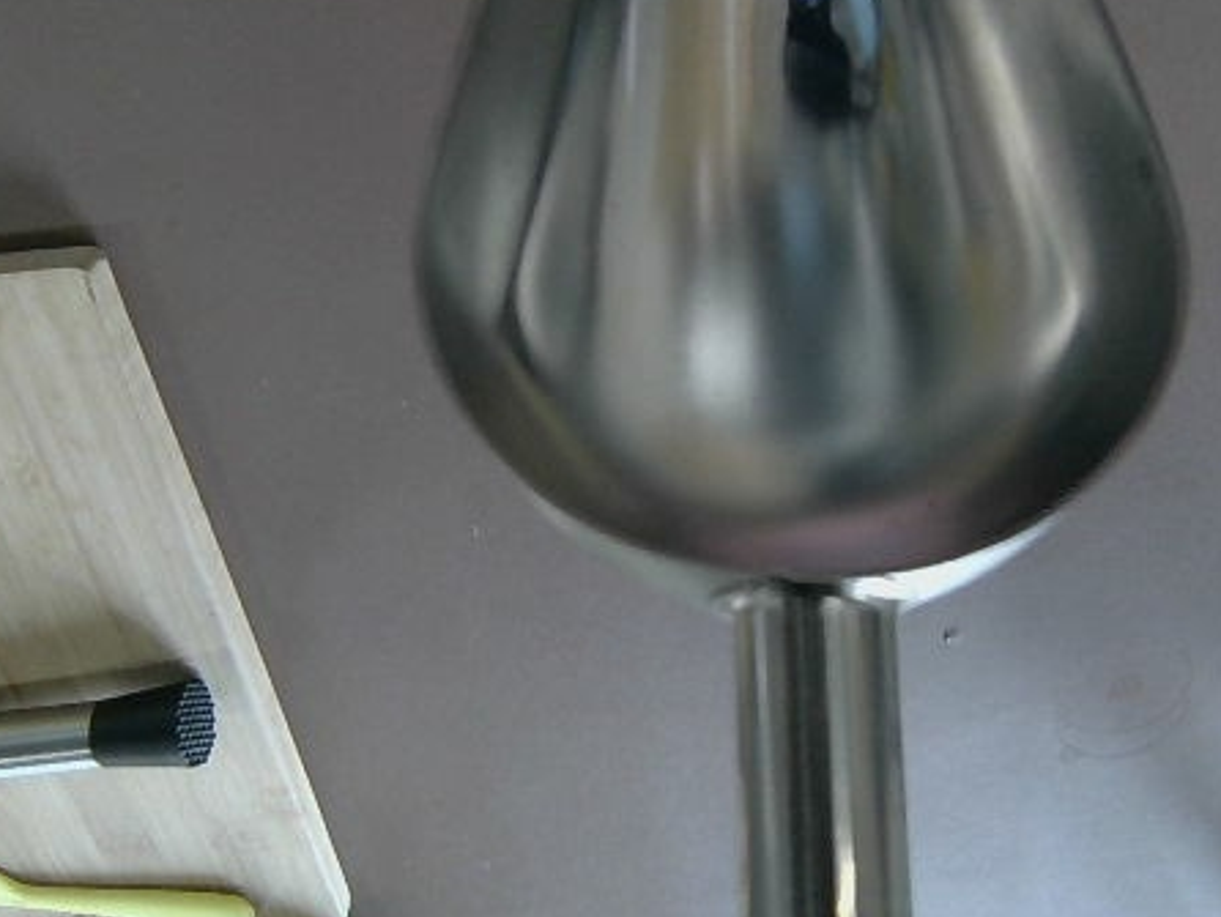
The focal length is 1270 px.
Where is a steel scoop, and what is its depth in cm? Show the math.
Pixel: (803, 261)
Endpoints: (479, 424), (1139, 415)
Span in pixels = √((1139 - 479)² + (424 - 415)²) = 660 px
Physical span ≈ 7.7 cm
Depth = focal length · physical span / span in pixels = 1270 · 7.7 / 660 = 14.8 cm
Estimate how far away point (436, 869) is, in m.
0.567
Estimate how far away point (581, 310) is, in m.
0.141
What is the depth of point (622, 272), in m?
0.140
